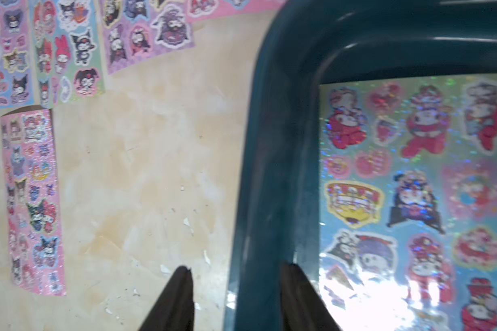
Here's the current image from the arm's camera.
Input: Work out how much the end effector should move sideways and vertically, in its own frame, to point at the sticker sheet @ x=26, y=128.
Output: 215 mm to the left / 38 mm down
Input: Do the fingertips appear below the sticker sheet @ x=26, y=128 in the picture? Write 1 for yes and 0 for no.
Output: 1
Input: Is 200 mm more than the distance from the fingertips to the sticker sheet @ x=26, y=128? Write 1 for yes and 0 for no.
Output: 0
